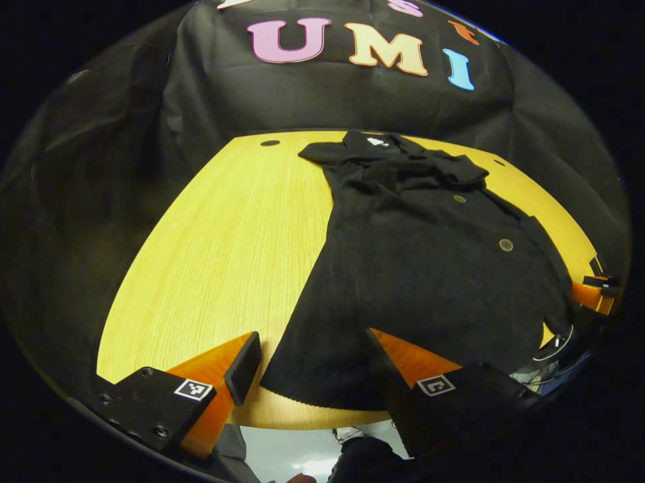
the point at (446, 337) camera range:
13.9 cm
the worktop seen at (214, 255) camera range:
21.5 cm
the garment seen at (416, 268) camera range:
19.5 cm
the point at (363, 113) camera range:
69.5 cm
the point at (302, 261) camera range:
21.4 cm
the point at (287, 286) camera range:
19.1 cm
